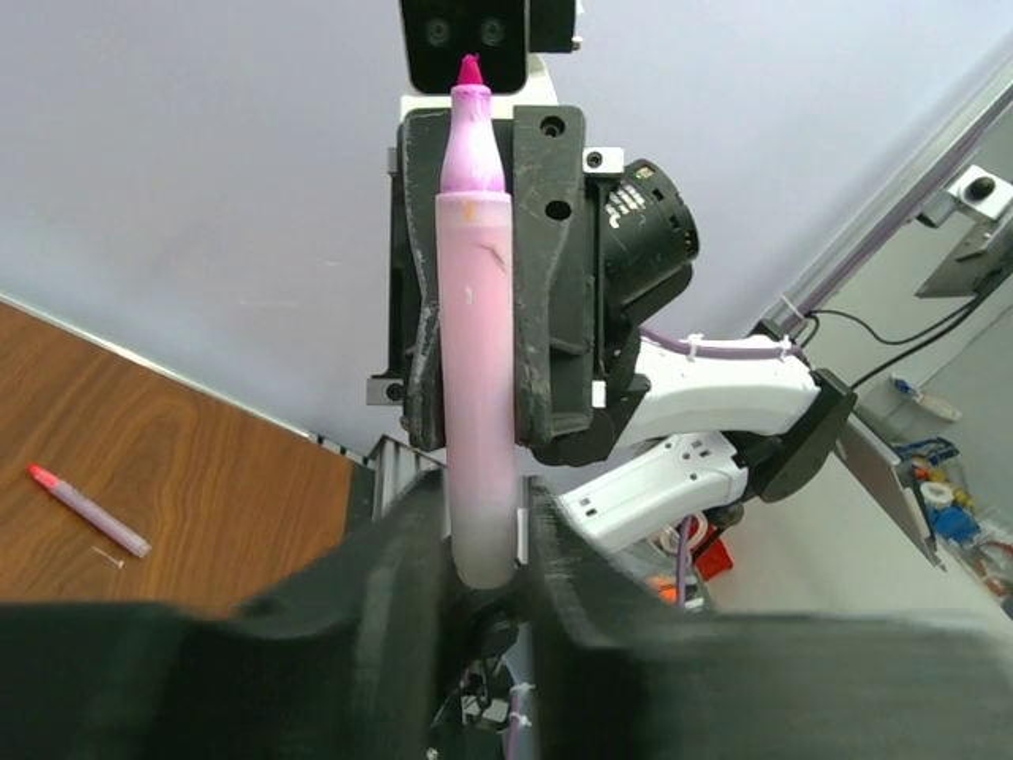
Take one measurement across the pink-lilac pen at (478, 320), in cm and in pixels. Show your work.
Real span ~ 1.5 cm
Endpoints: (439, 322), (513, 320)
Apparent span = sqrt((513 - 439)**2 + (322 - 320)**2) = 74 px
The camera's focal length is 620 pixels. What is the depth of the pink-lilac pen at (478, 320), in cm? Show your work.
Distance from the camera = focal length * real span / apparent span = 620 * 1.5 / 74 = 12.6 cm
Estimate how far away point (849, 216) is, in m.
0.69
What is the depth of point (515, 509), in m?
0.13
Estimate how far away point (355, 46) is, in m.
0.54
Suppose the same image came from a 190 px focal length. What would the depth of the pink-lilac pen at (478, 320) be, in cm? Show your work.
Distance from the camera = focal length * real span / apparent span = 190 * 1.5 / 74 = 3.9 cm
